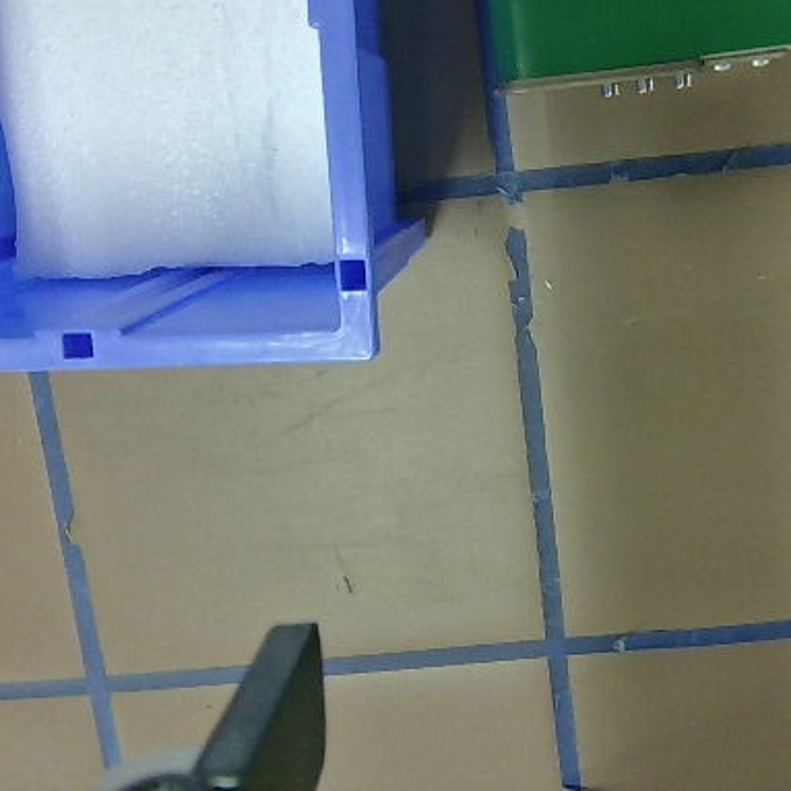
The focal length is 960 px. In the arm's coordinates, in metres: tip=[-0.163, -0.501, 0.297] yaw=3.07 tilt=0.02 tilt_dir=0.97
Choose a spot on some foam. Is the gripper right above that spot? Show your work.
Foam: at (151, 48)
Going straight down, the gripper lands at: (569, 337)
Error right in the picture ≈ -0.173 m
Error up in the picture ≈ 0.133 m
Picture right, in the arm's axes = (cos(yaw), sin(yaw)) = (cos(3.07), sin(3.07)) = (-0.997, 0.072)
Picture up, in the arm's axes = (-sin(yaw), cos(yaw)) = (-0.072, -0.997)
Move = error right * picture right + error up * picture up = -0.173 * (-0.997, 0.072) + 0.133 * (-0.072, -0.997) = (0.163, -0.145) m
Target = tip + move = (-0.163, -0.501) + (0.163, -0.145) = (0.000, -0.646) m
Distance to move = sqrt(0.163^2 + (-0.145)^2) = 0.218 m
Lined up (within 0.02 m)? 0.218 >= 0.02, so no
